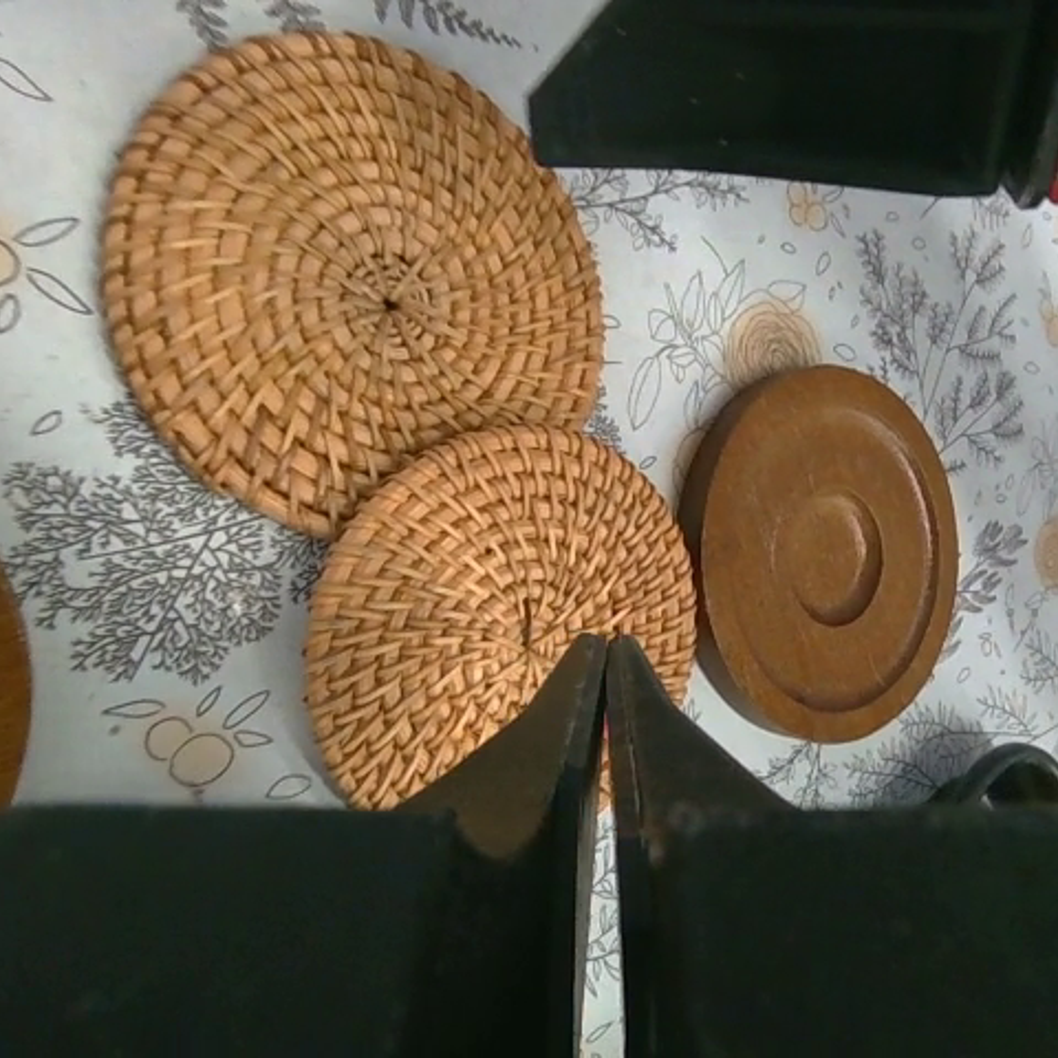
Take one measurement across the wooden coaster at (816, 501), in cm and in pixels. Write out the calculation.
Real size ~ 10.6 cm
Edge pixels: (795, 373), (851, 737)
Size in the image = sqrt((851 - 795)**2 + (737 - 373)**2) = 368 px
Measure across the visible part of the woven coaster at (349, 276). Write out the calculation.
Real size ~ 8.5 cm
Edge pixels: (240, 44), (419, 450)
Size in the image = sqrt((419 - 240)**2 + (450 - 44)**2) = 444 px
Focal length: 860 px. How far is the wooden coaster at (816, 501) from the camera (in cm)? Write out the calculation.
Distance = focal length * real size / size in the image = 860 * 10.6 / 368 = 24.8 cm
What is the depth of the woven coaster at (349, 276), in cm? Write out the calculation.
Distance = focal length * real size / size in the image = 860 * 8.5 / 444 = 16.5 cm
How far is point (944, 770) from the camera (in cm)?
29.4
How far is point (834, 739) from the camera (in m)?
0.247
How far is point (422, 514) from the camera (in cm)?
17.7
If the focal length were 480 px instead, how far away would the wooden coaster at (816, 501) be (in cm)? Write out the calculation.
Distance = focal length * real size / size in the image = 480 * 10.6 / 368 = 13.8 cm
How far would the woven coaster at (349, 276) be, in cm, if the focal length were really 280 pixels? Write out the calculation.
Distance = focal length * real size / size in the image = 280 * 8.5 / 444 = 5.4 cm
